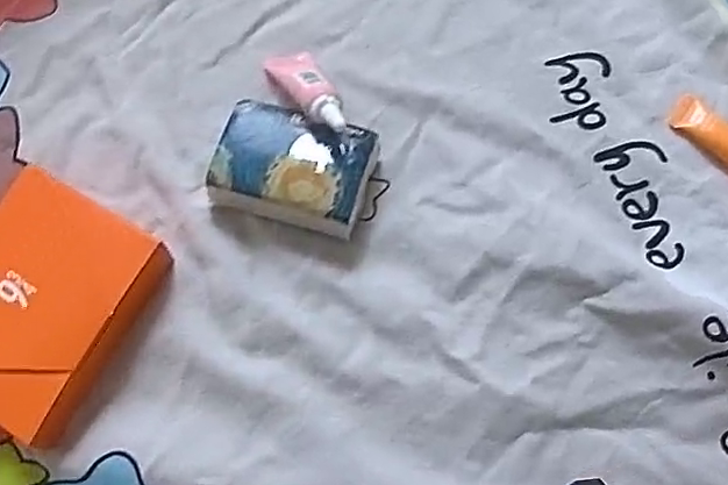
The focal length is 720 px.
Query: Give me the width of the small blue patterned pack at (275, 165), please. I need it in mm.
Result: 45 mm
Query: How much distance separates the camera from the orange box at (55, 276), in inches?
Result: 11.4 in
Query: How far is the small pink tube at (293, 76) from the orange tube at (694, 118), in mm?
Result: 197 mm
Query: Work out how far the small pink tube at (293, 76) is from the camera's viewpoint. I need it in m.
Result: 0.310 m
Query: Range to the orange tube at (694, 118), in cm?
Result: 29.7 cm
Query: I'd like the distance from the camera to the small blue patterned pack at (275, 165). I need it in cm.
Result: 29.4 cm
